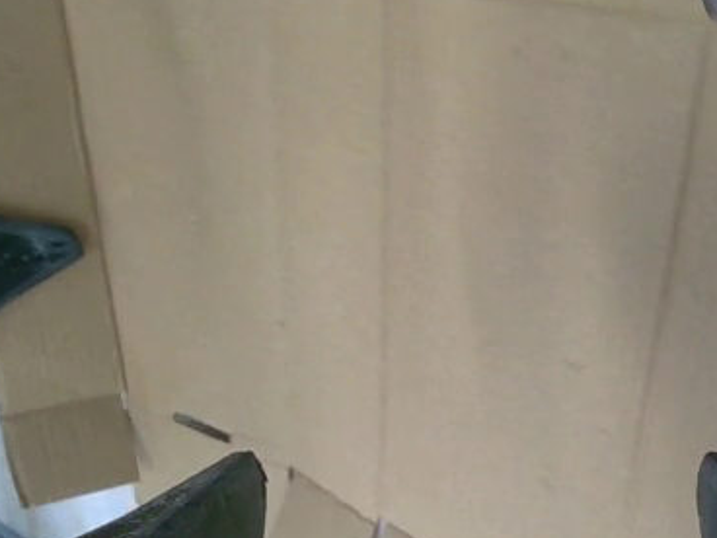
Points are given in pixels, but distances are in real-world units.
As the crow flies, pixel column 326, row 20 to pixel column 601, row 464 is 146 millimeters.
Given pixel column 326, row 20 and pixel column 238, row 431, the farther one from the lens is pixel column 238, row 431.
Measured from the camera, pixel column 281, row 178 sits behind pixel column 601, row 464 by 75 millimeters.
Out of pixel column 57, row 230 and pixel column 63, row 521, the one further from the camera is pixel column 63, row 521.
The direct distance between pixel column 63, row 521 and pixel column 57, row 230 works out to 276 millimeters.
